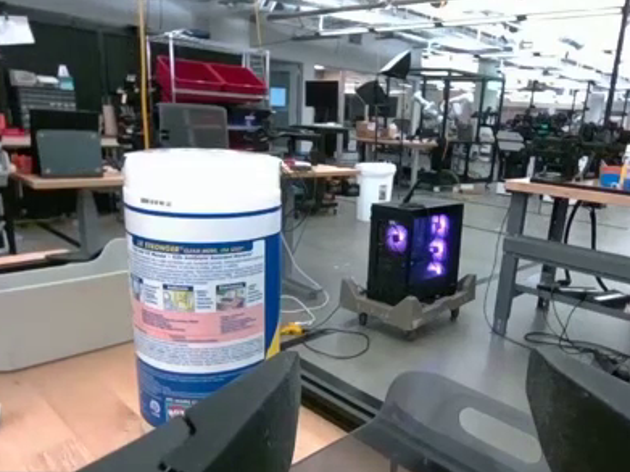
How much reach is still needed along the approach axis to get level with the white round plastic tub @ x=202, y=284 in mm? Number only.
235
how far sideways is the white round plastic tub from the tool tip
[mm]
118 left
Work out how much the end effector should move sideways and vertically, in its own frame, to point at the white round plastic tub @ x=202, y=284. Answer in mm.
118 left, 72 down
